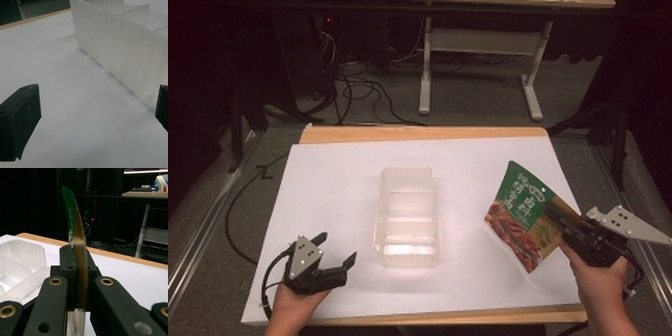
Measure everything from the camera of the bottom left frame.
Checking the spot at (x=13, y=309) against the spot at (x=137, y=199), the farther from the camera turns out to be the spot at (x=137, y=199).
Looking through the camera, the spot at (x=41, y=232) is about 1721 mm away.
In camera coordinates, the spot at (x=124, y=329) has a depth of 49 mm.
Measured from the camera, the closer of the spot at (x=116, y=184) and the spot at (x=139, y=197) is the spot at (x=139, y=197).
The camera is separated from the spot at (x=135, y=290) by 381 mm.
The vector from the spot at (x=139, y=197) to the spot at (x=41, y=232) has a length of 1093 mm.
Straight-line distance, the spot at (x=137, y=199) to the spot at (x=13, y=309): 1123 mm.
